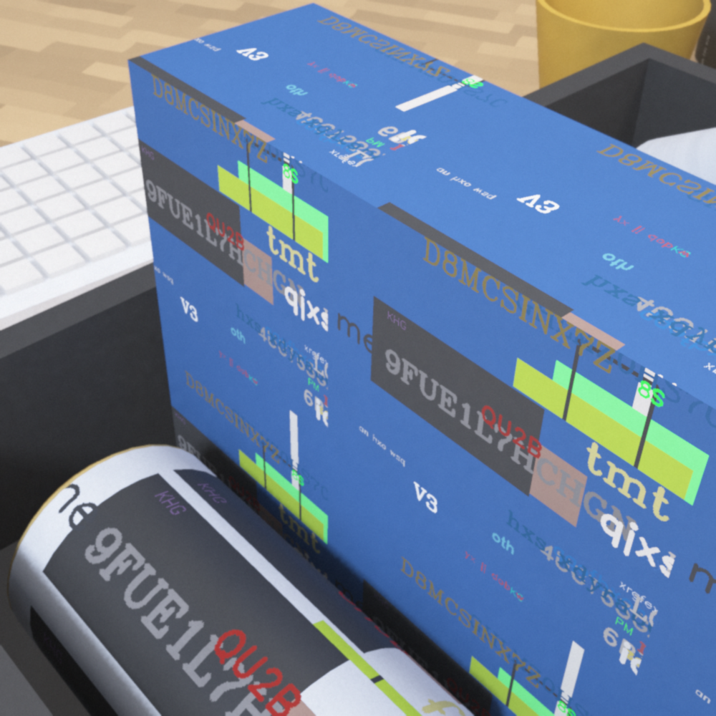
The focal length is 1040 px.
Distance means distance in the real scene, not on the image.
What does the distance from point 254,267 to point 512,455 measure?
3.27 inches

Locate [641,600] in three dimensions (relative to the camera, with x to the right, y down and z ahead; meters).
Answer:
(0.053, 0.045, 0.193)

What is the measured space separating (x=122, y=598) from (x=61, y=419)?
0.10 meters

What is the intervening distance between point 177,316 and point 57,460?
0.07 meters

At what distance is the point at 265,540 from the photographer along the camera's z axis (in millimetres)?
264

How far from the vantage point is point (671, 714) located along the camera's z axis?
7.90 inches

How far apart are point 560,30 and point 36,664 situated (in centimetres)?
35.8

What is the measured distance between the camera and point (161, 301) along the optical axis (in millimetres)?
300

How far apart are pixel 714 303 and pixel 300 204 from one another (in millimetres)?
89

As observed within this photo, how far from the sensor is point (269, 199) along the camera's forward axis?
0.23 meters

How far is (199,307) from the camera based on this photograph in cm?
28.3

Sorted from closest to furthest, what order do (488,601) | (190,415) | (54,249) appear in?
(488,601) < (190,415) < (54,249)

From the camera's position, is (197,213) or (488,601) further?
(197,213)

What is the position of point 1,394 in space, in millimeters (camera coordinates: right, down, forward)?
(-105, 11, 305)

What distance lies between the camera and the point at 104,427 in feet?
1.12

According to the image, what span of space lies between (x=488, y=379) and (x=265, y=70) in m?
0.10

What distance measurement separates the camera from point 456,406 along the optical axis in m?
0.21

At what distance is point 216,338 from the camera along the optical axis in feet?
0.93

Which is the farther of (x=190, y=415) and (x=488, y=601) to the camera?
(x=190, y=415)

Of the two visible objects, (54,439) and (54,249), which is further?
(54,249)

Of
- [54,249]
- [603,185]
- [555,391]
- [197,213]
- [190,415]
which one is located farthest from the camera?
[54,249]

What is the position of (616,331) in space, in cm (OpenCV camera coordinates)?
(4.3, -0.4, 17.5)

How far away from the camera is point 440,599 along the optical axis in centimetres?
25.0
